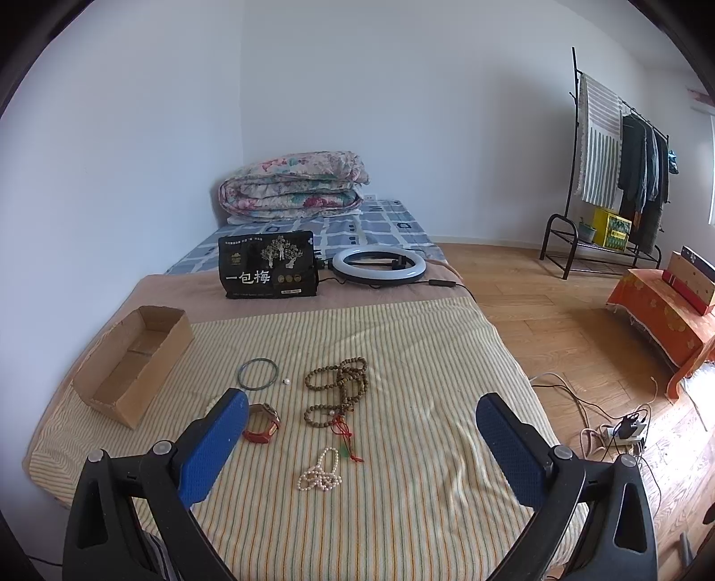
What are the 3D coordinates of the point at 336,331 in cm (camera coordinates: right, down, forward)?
(-4.5, 4.0, 52.1)

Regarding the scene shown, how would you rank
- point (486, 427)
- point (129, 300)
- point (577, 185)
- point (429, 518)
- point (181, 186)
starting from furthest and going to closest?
point (577, 185)
point (181, 186)
point (129, 300)
point (429, 518)
point (486, 427)

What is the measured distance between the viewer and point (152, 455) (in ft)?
0.19

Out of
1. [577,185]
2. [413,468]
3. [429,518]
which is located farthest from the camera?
[577,185]

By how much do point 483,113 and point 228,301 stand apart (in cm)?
192.2

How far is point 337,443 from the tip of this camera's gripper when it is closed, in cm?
24.2

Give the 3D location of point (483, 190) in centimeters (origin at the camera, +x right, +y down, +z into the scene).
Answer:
(88.8, -86.2, 169.5)

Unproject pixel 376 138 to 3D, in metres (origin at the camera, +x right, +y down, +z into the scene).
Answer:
(0.109, -1.097, 1.501)

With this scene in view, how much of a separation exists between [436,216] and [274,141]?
1.22 metres

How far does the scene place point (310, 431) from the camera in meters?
0.34

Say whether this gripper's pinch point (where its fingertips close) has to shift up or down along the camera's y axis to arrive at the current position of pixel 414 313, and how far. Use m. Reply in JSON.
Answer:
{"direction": "up", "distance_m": 0.031}

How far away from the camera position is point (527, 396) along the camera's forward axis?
37.6 cm

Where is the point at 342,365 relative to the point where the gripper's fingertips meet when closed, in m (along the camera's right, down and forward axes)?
(-0.029, 0.050, 0.300)

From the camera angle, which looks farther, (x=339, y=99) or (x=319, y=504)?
(x=339, y=99)

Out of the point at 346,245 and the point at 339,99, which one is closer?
the point at 346,245

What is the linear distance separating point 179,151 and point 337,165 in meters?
0.73

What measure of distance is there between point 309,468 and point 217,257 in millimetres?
862

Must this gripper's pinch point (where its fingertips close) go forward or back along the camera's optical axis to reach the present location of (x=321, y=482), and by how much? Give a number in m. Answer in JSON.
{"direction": "forward", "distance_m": 0.145}

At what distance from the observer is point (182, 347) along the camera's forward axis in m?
0.46

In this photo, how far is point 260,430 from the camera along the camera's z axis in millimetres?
338

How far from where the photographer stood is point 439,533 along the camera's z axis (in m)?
0.22

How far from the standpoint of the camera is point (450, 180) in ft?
5.45

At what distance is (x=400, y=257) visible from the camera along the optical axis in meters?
0.77

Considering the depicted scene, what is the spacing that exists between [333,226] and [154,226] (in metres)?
0.75

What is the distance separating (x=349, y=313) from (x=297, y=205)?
91.1 cm

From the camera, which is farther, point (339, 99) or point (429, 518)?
point (339, 99)

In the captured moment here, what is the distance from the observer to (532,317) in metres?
1.13
